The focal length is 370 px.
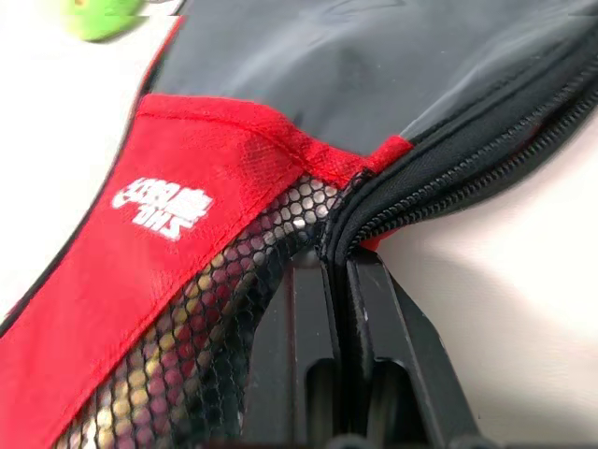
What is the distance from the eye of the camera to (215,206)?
10.7 centimetres

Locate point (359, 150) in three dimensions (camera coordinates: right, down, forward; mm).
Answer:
(19, -21, 107)

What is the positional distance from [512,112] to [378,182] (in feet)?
0.118

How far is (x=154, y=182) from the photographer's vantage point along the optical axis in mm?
123

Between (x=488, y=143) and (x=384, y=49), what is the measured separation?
0.054 meters

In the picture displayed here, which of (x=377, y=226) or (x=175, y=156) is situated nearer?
(x=377, y=226)

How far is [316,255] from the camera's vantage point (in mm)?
85

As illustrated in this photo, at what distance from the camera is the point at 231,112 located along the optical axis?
121mm

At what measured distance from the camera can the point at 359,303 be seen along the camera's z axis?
0.228ft

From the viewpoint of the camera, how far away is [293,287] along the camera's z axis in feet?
0.240

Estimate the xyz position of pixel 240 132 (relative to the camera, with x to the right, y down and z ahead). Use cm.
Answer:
(-1.7, -2.9, 11.7)

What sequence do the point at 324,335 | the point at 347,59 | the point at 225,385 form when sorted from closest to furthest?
1. the point at 324,335
2. the point at 225,385
3. the point at 347,59

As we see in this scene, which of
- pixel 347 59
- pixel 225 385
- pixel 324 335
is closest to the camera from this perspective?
pixel 324 335

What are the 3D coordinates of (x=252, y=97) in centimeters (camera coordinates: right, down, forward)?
(-1.5, -4.5, 13.3)

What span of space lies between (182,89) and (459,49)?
0.380 ft

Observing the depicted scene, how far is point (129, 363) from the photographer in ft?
0.307

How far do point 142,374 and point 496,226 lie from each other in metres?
0.100

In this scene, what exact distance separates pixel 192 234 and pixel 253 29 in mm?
108

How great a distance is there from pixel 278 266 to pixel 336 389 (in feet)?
0.131

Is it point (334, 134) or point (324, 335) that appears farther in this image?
point (334, 134)

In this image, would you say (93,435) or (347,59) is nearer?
(93,435)

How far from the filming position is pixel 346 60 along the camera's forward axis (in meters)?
0.123

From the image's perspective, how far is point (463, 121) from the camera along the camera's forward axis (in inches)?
3.40
